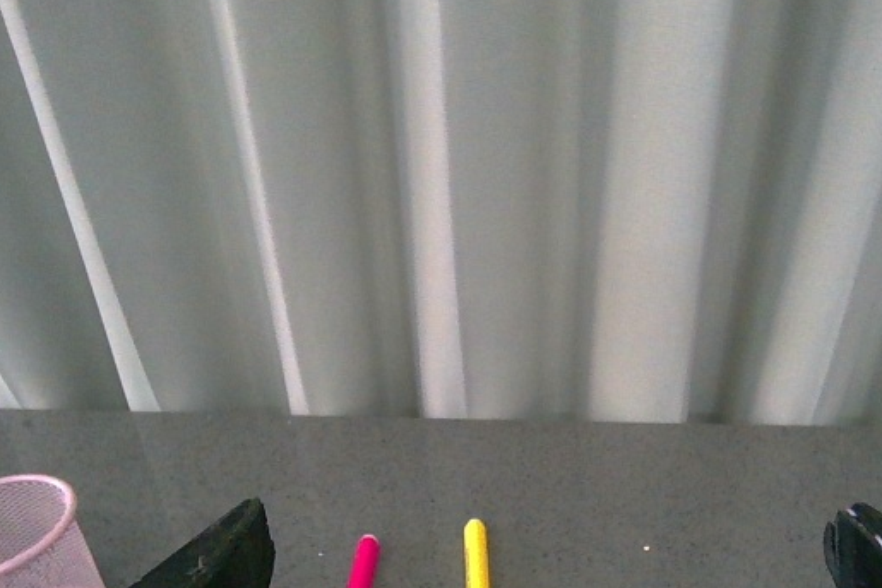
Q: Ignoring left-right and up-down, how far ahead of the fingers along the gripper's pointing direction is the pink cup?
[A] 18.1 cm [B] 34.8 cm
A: A
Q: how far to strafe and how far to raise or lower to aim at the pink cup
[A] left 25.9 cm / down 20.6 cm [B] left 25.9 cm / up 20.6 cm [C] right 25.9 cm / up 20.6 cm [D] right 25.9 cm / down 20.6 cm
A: A
